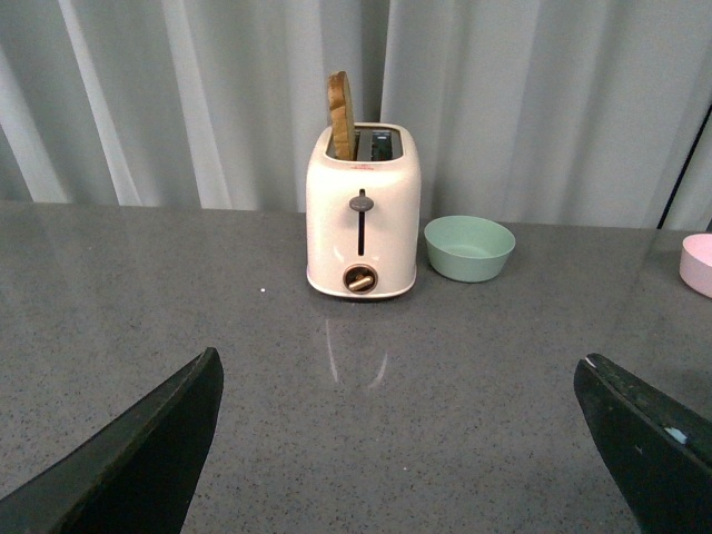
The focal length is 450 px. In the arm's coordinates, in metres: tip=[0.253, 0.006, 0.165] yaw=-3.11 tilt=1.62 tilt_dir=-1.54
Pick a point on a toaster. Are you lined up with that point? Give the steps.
Toaster: pixel (364, 199)
Going straight down, the gripper lands: below the image
Gap right in the image: about 0.004 m
Gap up in the image: about 0.350 m
Image right, in the arm's axes = (cos(yaw), sin(yaw)) = (cos(-3.11), sin(-3.11)) = (-1.000, -0.032)
Image up, in the arm's axes = (-sin(yaw), cos(yaw)) = (0.032, -1.000)
Move = gap right * image right + gap up * image up = 0.004 * (-1.000, -0.032) + 0.350 * (0.032, -1.000) = (0.007, -0.350) m
Target = tip + move = (0.253, 0.006) + (0.007, -0.350) = (0.260, -0.344) m
Length of the move = sqrt(0.007^2 + (-0.350)^2) = 0.350 m
Lined up (within 0.02 m)? 0.350 >= 0.02, so no
